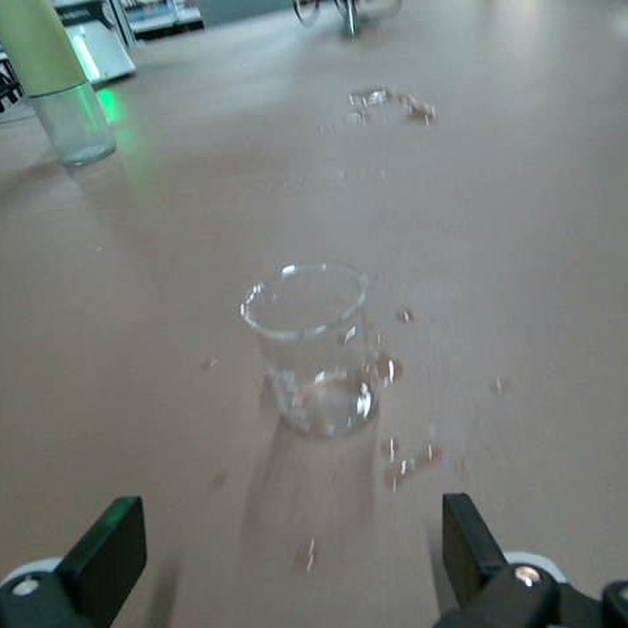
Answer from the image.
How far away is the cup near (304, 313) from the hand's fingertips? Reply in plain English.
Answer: That's about 148 mm.
